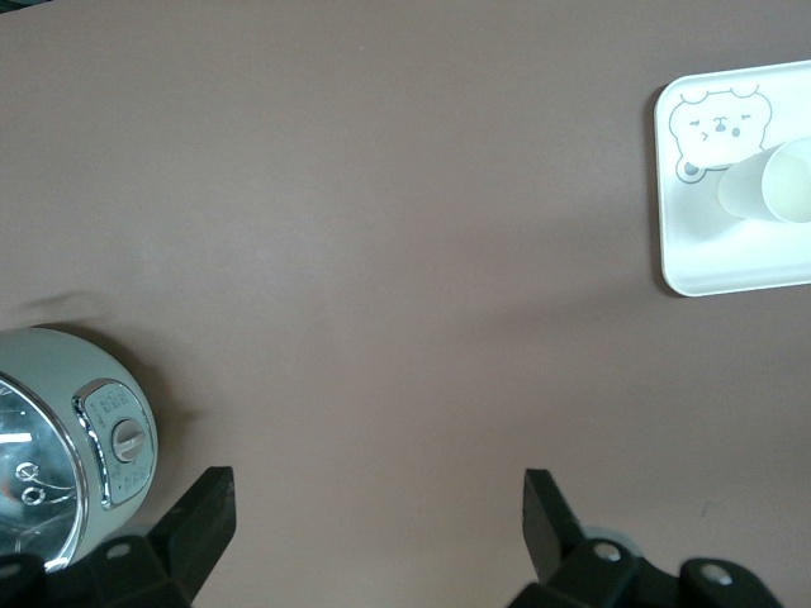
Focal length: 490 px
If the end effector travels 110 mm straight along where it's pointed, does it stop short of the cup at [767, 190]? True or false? true
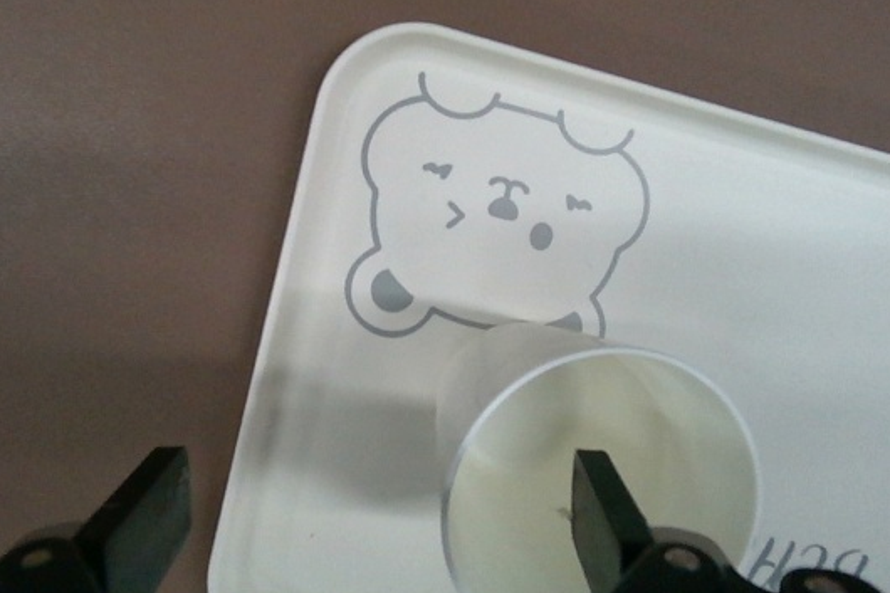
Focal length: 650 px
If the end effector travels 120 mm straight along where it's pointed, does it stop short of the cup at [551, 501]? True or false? false
